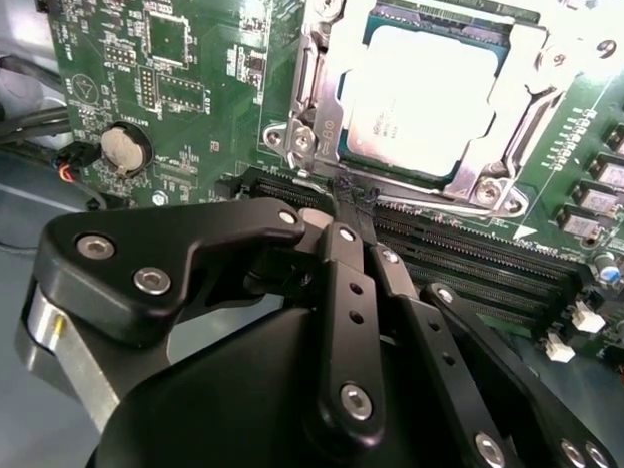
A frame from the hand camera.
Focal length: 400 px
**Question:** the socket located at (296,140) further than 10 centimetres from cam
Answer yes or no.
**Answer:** yes

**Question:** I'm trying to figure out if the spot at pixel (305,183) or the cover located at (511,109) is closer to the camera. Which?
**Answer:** cover located at (511,109)

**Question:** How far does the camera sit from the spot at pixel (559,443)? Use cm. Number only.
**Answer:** 7.6

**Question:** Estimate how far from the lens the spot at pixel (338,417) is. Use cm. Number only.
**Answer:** 5.9

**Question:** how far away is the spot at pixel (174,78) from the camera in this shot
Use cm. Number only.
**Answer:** 15.3

